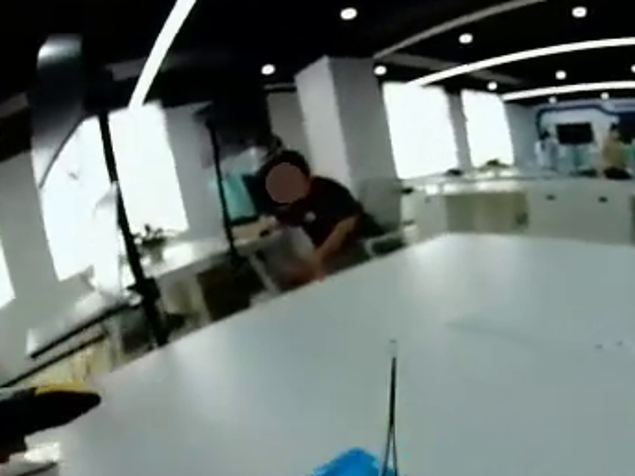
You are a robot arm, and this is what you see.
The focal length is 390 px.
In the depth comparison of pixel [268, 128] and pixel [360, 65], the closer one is pixel [268, 128].
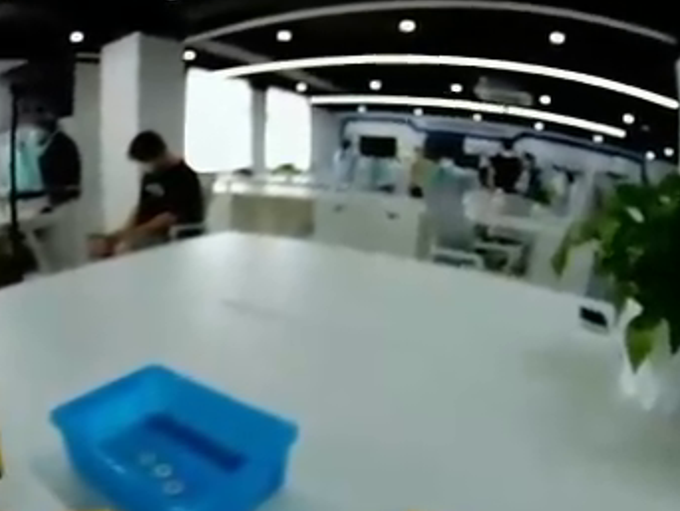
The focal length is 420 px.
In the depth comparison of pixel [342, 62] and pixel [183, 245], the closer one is pixel [183, 245].
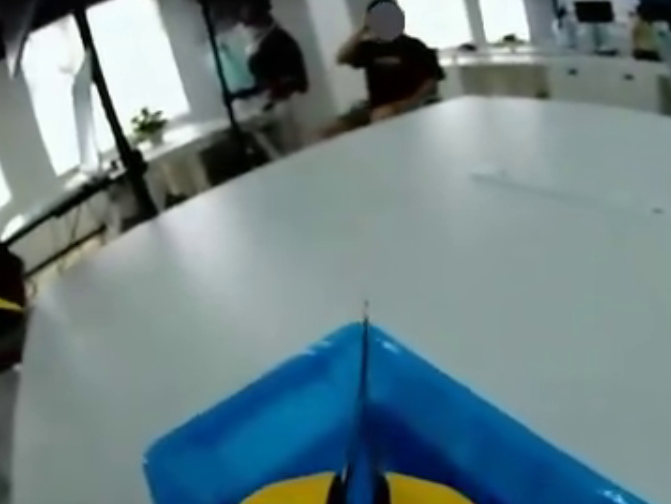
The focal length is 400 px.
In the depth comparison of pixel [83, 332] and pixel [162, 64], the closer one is pixel [83, 332].
